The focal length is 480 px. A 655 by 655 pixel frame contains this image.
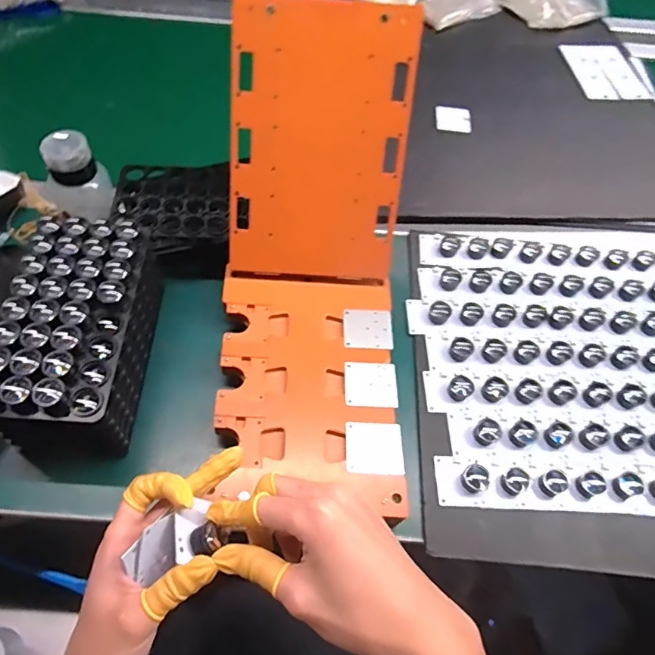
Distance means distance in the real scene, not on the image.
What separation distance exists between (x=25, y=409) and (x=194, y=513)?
14.9 centimetres

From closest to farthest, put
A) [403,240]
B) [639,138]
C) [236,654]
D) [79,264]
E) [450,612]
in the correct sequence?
[450,612] → [79,264] → [236,654] → [403,240] → [639,138]

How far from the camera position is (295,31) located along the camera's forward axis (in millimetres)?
424

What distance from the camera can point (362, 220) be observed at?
1.574 feet

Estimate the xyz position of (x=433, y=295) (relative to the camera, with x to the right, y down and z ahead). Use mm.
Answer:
(114, -34, 546)

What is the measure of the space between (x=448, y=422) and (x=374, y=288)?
5.94 inches

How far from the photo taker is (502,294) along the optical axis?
1.828 feet

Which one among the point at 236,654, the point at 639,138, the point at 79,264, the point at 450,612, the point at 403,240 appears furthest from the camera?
the point at 639,138

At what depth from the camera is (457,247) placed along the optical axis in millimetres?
573

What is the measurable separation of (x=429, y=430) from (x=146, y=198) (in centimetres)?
37.1

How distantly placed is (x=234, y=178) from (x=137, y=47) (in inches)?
21.64

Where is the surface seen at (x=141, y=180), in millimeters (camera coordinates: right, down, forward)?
(-199, -156, 511)

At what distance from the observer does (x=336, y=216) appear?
0.48m

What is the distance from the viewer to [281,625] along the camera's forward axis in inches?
19.27

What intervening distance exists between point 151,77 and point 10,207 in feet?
1.42

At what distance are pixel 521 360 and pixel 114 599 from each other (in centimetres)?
42.2

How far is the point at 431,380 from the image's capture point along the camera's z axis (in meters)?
0.49

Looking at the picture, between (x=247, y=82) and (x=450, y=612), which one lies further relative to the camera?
(x=247, y=82)

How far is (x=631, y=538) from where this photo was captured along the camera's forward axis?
16.65 inches

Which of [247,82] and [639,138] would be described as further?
[639,138]

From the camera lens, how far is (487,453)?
453mm

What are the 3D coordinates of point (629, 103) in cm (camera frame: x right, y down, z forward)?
(43.5, -32.3, 75.8)

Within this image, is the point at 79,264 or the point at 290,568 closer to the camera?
the point at 290,568
